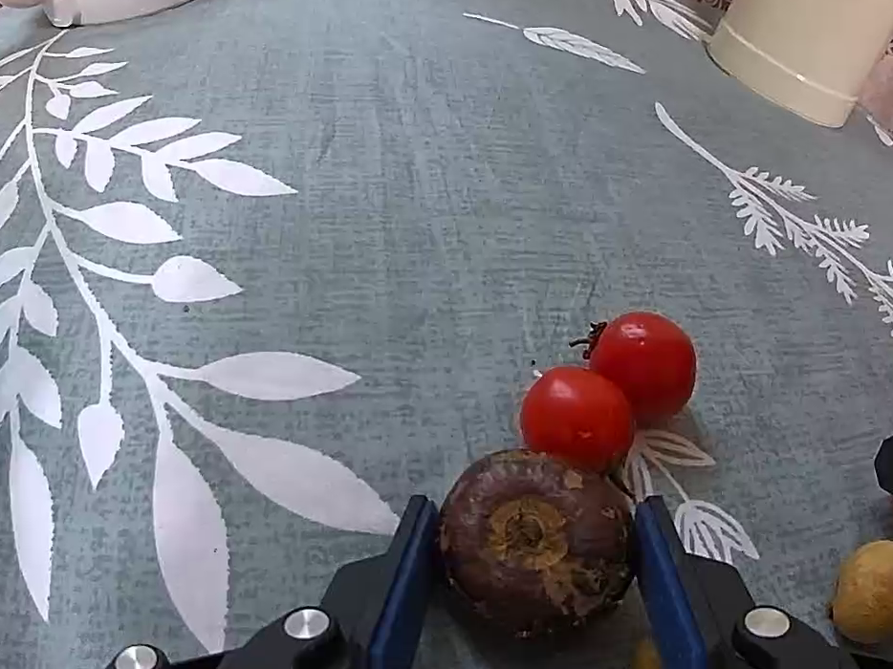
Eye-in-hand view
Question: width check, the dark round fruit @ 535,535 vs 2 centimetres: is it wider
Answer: yes

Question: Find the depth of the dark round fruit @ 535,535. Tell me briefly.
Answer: The dark round fruit @ 535,535 appears at a camera distance of 10.9 centimetres.

